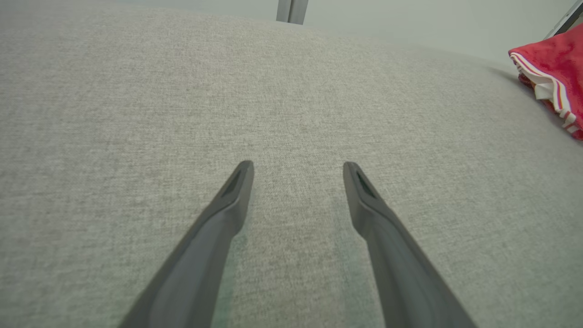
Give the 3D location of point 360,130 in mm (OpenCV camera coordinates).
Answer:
(50, -18, 159)

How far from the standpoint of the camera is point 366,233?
0.249 feet

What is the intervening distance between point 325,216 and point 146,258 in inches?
3.16

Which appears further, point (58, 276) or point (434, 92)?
point (434, 92)

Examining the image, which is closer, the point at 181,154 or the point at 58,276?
the point at 58,276

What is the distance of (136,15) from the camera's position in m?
0.218

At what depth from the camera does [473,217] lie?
132 millimetres

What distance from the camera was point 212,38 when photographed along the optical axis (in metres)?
0.209

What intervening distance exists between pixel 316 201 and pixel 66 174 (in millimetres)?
121

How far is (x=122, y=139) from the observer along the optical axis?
0.115 meters

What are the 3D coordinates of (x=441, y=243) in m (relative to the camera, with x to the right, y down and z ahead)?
(0.081, 0.048, 0.116)

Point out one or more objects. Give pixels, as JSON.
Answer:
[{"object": "garment", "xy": [553, 69]}]

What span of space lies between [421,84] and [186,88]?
229mm

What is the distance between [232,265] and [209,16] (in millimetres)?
267

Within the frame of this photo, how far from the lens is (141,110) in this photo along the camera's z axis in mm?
131

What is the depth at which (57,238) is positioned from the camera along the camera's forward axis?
82mm

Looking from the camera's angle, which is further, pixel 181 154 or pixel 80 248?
pixel 181 154

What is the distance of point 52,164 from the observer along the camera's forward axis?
0.324 ft
